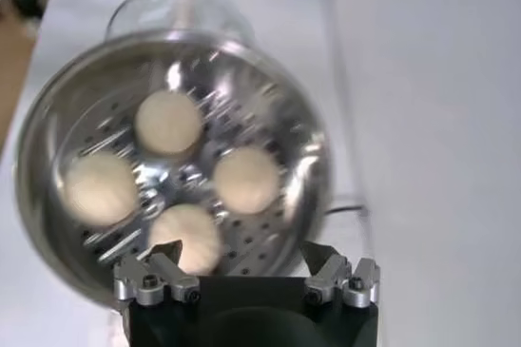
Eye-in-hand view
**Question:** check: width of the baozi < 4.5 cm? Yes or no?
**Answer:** no

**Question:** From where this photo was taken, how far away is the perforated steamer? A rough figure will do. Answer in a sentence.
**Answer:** I'd estimate 31 cm.

